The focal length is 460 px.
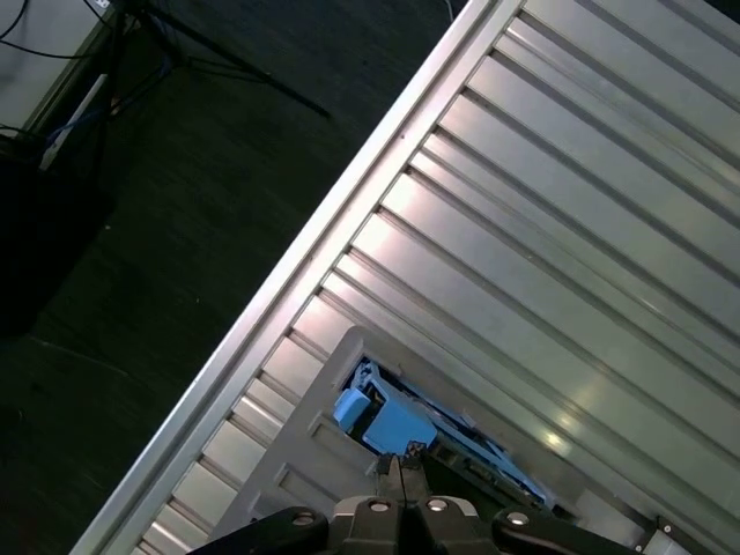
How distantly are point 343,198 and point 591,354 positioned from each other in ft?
0.75

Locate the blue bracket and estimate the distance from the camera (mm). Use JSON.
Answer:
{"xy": [387, 427], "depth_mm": 198}

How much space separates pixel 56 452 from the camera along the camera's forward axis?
1.11m

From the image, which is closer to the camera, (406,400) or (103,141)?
(406,400)

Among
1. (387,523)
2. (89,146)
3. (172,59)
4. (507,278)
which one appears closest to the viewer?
(387,523)

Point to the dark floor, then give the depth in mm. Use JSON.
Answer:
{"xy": [175, 231], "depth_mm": 1146}

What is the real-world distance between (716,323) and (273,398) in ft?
1.15

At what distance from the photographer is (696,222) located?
14.07 inches

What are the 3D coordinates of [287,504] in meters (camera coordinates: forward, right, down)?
(0.334, -0.061, 0.163)

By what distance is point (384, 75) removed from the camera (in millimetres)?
1163

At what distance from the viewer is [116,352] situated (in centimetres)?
112.3

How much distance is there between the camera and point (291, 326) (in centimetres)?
35.7

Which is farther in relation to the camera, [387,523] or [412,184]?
[412,184]

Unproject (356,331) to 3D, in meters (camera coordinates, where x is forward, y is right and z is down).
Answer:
(0.349, -0.010, 0.037)

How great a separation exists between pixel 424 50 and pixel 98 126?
81.5cm

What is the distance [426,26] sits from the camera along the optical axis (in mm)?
1172

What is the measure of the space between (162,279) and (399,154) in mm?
949

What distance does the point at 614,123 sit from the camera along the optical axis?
36.0cm

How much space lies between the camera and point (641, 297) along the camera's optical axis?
0.36 m
